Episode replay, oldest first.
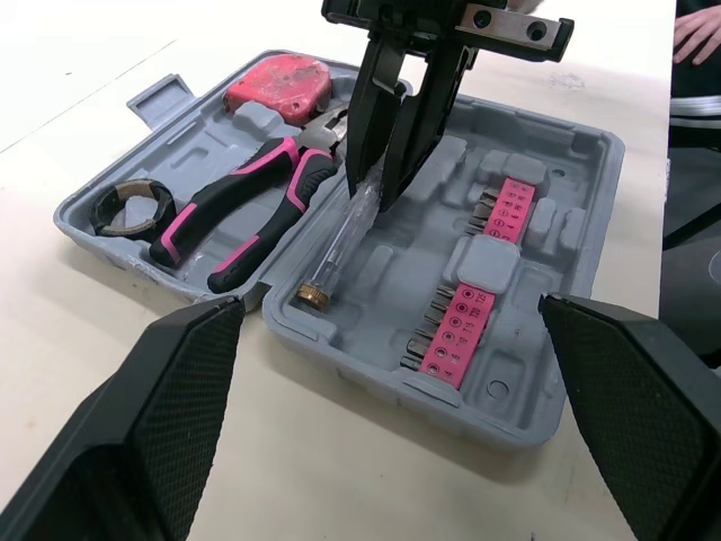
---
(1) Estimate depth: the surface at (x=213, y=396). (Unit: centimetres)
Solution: 8.3
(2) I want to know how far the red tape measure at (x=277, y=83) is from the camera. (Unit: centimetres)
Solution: 27.9
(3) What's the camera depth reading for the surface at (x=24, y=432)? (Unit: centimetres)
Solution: 16.8
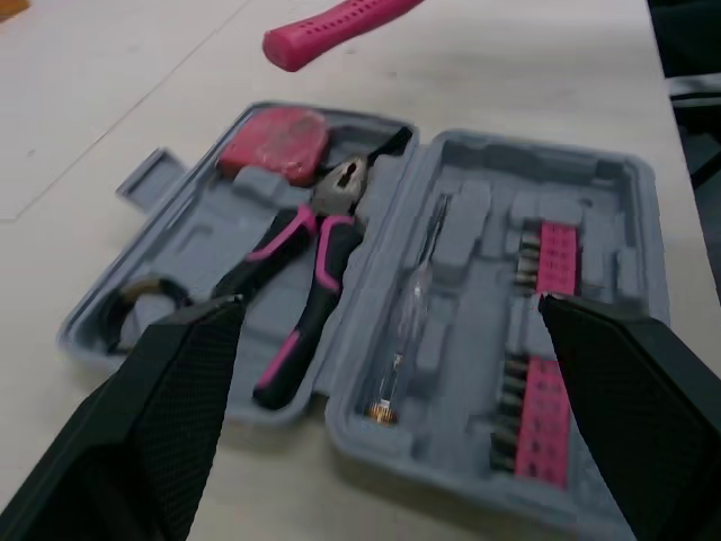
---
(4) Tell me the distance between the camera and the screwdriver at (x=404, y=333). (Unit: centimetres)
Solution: 18.3
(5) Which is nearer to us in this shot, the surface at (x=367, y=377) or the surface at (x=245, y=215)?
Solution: surface at (x=367, y=377)
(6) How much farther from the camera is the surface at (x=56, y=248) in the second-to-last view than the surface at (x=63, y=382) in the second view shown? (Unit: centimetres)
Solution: 3.2
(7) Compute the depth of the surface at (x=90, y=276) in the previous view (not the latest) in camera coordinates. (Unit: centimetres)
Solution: 21.2
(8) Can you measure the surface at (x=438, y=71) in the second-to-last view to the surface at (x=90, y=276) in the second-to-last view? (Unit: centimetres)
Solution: 18.4
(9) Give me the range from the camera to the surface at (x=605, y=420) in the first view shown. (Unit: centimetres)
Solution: 7.7
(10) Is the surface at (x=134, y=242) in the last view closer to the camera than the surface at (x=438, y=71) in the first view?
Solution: no
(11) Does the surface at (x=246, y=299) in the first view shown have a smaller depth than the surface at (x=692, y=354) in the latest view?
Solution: no
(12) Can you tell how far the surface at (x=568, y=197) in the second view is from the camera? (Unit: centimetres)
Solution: 24.2
